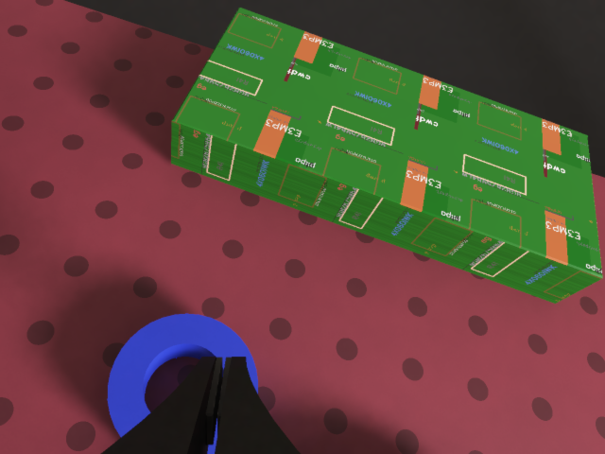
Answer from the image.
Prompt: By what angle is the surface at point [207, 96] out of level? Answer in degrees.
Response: 0°

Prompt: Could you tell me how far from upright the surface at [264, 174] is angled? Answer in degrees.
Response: 0°

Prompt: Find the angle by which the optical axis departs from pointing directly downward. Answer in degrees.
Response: 34°

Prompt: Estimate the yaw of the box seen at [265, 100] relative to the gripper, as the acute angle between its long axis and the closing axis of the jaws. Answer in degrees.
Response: 17°

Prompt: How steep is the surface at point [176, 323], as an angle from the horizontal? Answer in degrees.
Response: 0°

